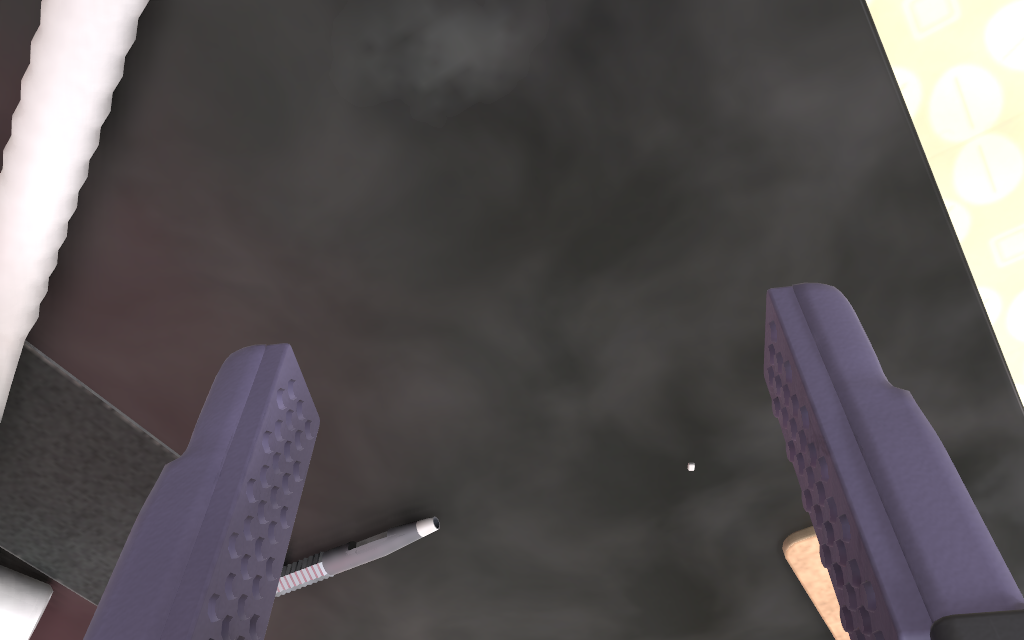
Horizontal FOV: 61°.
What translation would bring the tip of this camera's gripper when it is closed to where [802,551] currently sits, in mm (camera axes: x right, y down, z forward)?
(78, 59, 110)

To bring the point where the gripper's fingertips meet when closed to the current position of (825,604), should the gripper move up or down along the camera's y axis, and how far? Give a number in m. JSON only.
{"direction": "down", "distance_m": 0.078}

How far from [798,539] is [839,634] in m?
0.047

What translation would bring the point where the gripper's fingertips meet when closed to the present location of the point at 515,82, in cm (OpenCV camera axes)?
(-0.2, -5.1, 3.7)

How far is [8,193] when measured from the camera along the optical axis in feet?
0.547

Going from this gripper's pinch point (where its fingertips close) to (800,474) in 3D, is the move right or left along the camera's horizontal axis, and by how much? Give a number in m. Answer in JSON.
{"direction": "right", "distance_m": 0.034}

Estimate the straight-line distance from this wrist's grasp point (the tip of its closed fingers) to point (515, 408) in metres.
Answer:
0.088

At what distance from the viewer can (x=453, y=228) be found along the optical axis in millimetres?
187

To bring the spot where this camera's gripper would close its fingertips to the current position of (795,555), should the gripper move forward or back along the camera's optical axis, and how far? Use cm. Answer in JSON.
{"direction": "forward", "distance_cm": 11.1}

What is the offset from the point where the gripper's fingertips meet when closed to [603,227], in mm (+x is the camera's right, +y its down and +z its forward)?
(17, -25, 55)

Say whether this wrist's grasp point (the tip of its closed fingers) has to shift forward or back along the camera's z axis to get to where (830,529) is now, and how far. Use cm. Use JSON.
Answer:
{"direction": "back", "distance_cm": 3.1}

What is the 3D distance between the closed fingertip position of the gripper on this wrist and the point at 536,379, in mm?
81

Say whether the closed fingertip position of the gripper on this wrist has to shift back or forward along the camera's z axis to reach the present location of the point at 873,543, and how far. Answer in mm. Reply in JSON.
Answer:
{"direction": "back", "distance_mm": 44}

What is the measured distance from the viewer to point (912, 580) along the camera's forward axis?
0.272 feet

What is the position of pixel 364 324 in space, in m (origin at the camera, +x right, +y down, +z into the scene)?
(-0.034, 0.001, 0.202)

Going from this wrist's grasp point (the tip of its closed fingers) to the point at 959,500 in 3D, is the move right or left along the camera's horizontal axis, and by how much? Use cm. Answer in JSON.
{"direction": "right", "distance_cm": 4.3}

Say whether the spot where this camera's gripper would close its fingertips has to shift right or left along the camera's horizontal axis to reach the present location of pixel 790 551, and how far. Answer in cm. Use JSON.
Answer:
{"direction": "right", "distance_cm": 7.5}

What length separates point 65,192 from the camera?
0.554 feet
